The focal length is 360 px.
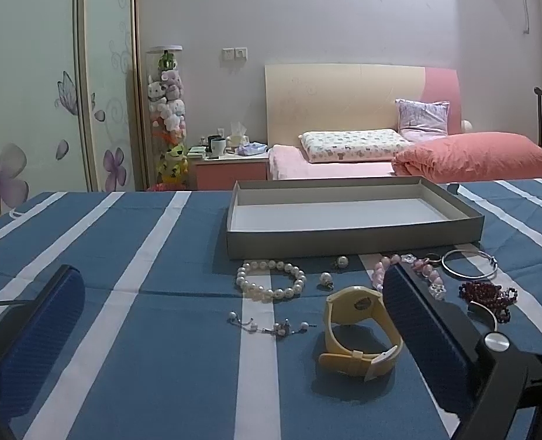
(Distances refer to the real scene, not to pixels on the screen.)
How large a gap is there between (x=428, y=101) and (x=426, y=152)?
1156 millimetres

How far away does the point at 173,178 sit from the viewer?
2267 mm

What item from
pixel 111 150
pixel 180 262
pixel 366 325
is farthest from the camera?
pixel 111 150

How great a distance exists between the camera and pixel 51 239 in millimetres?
435

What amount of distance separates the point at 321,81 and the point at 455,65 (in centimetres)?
111.4

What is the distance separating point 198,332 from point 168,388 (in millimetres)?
68

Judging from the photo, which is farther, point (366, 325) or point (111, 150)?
point (111, 150)

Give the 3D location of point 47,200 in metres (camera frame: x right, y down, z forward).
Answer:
(-0.426, -0.025, 0.593)

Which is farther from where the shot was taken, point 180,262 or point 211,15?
point 211,15

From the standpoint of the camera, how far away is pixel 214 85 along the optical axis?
2.29 meters

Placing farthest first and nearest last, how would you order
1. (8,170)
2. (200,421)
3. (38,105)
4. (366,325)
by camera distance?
(38,105), (8,170), (366,325), (200,421)

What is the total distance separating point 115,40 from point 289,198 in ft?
6.06

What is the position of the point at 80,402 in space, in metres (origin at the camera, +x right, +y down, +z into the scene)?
(-0.124, 0.131, 0.199)

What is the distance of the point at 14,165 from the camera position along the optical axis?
0.98m

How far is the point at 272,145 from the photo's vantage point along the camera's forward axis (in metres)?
2.38

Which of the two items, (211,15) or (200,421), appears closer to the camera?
(200,421)

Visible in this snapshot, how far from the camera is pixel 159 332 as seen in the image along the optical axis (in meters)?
0.28

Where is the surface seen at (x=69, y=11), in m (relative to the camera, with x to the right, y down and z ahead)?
(-0.909, -0.925, 1.241)

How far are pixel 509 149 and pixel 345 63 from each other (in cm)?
135.4

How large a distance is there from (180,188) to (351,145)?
1.09 m

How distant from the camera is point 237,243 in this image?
15.60 inches

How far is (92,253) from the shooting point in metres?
0.41

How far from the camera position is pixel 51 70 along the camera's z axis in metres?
1.17
